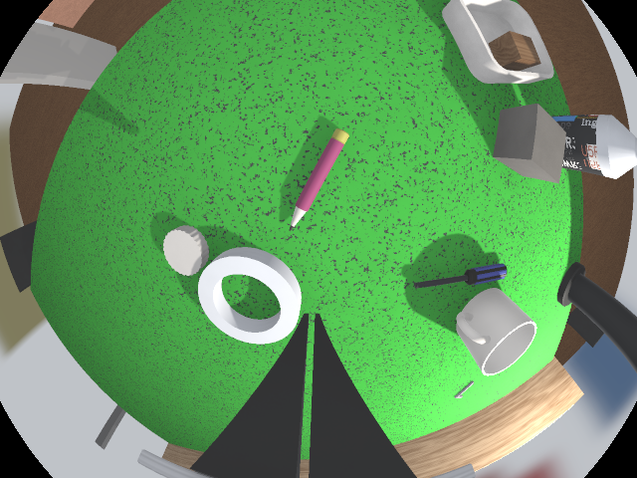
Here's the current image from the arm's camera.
Query: Estimate how far from the lens the point at (319, 211) is. No need to be exact.
Result: approx. 21cm
Query: Measure how far the hex key at (463, 389) and the screwdriver at (471, 276) are from each other. No need to be exact.
Result: approx. 31cm
Query: Need to know if the hex key at (463, 389) is further from the camera than the point at (103, 221). Reply YES or NO.
Result: YES
Query: What's the distance from my viewpoint to the screwdriver at (471, 276)? No need to be exact.
Result: approx. 21cm
